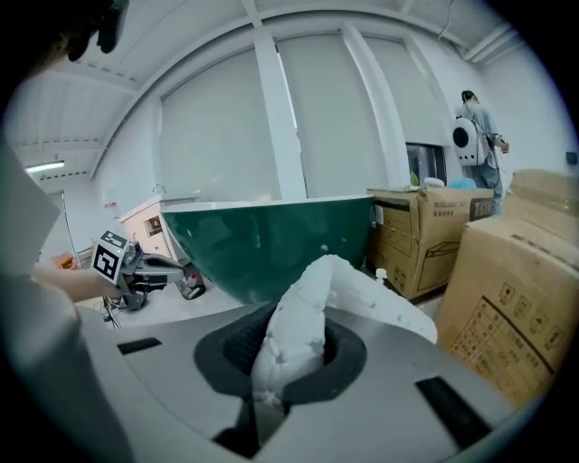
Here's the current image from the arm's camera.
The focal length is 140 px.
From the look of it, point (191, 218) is 48.9 cm from the camera.
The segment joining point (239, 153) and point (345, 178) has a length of 101.1 cm.
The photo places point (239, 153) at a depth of 115.9 cm.
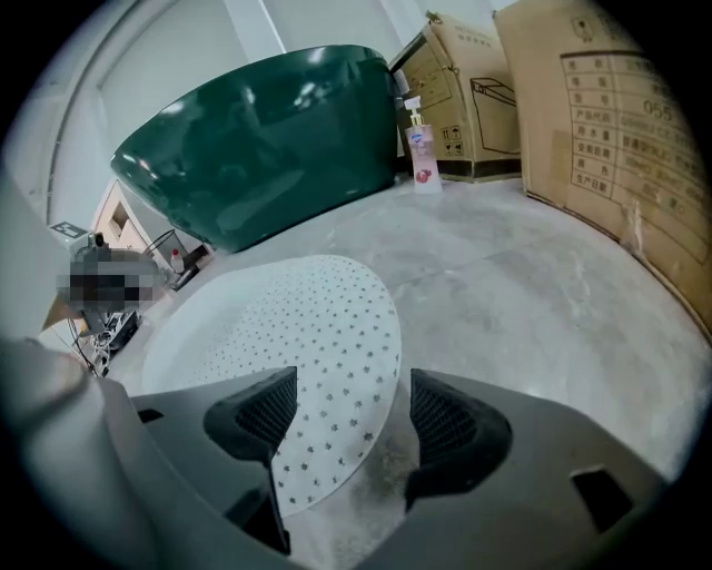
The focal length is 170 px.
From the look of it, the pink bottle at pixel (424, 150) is 33.4 cm from the camera.
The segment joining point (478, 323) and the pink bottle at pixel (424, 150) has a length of 43.2 cm.
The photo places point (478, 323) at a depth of 12.2 cm.
